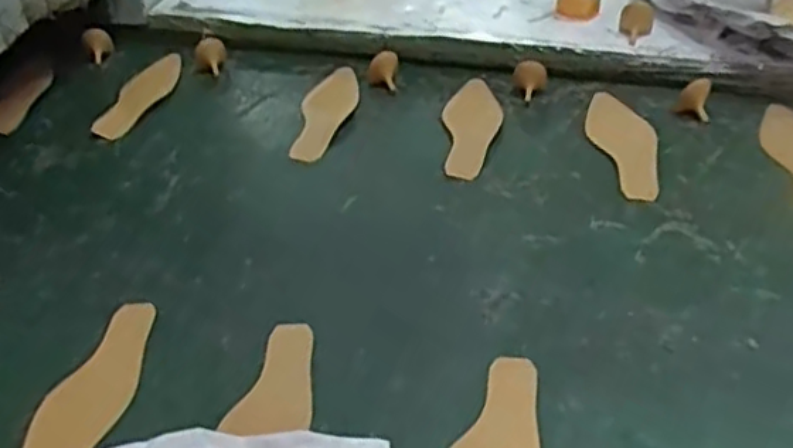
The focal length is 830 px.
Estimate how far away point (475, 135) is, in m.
1.122
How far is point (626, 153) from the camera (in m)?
1.069
